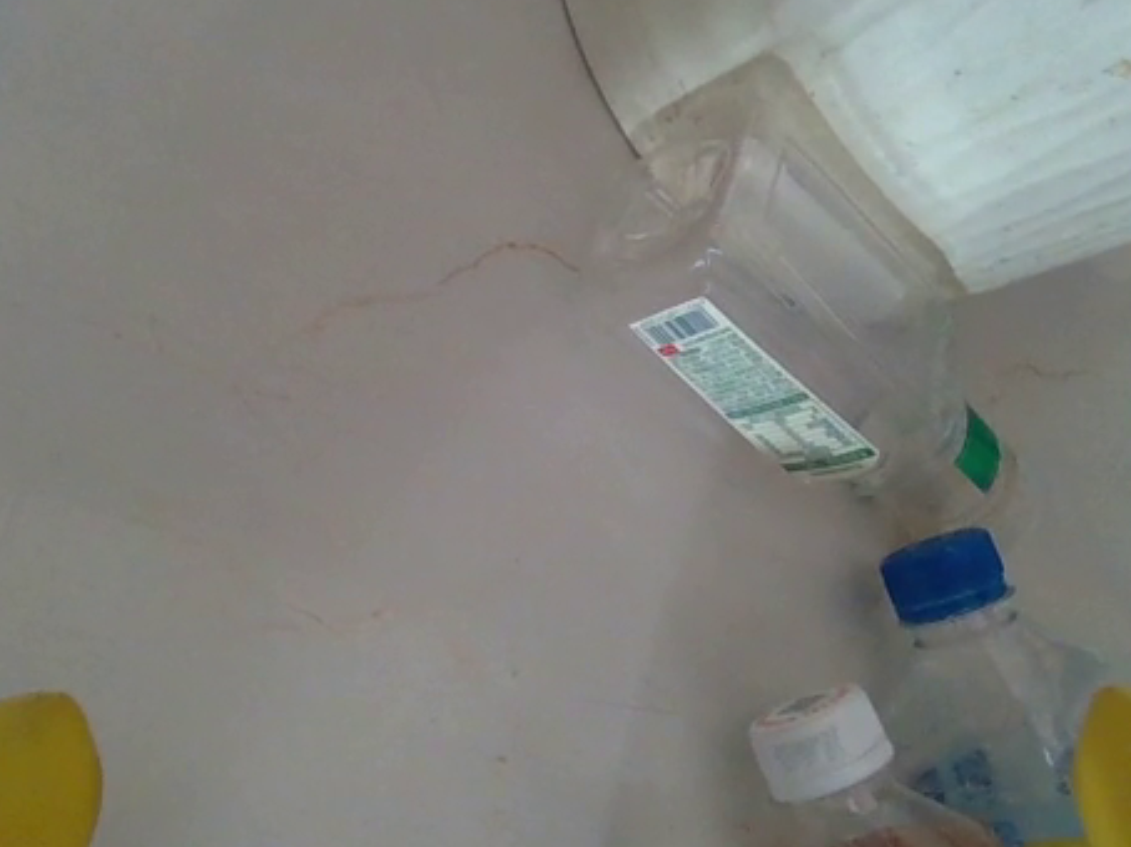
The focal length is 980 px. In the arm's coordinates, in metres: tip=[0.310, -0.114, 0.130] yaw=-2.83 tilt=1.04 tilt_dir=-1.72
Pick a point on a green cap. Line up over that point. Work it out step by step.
Green cap: at (980, 449)
Spot straight below the gripper: (204, 787)
Gap right in the image ≈ 0.196 m
Gap up in the image ≈ 0.093 m
Image right, in the arm's axes = (cos(yaw), sin(yaw)) = (cos(-2.83), sin(-2.83)) = (-0.952, -0.307)
Image up, in the arm's axes = (-sin(yaw), cos(yaw)) = (0.307, -0.952)
Move = gap right × image right + gap up × image up = 0.196 × (-0.952, -0.307) + 0.093 × (0.307, -0.952) = (-0.158, -0.149) m
Target = tip + move = (0.310, -0.114) + (-0.158, -0.149) = (0.152, -0.263) m
Length of the move = √((-0.158)² + (-0.149)²) = 0.217 m
Lined up before the move (within 0.02 m)? 0.217 ≥ 0.02, so no
